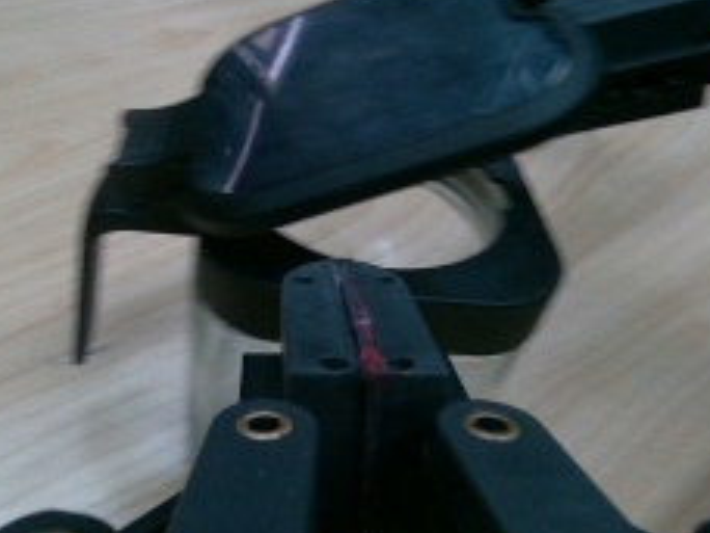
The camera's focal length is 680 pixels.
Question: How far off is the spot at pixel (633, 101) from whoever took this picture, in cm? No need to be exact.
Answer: Around 13cm.

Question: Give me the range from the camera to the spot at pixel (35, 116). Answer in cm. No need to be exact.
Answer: Around 29cm.

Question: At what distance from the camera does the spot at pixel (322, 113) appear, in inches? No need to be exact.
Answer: Around 5in.

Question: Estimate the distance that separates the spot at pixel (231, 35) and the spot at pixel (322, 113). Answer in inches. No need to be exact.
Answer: Around 11in.

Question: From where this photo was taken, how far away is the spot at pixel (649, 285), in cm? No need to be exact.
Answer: Around 28cm.

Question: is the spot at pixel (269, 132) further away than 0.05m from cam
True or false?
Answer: True.

